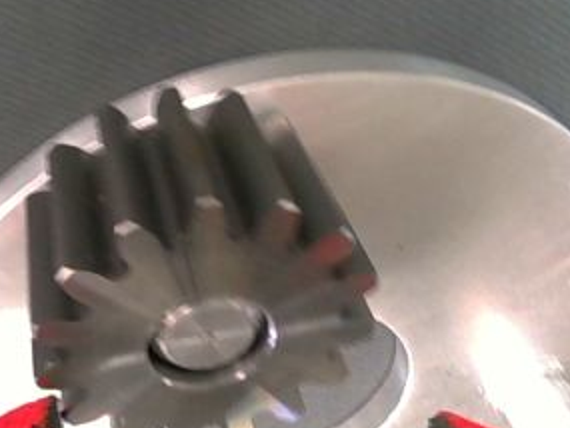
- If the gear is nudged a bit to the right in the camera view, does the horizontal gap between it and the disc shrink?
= yes
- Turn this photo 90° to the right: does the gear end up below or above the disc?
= above
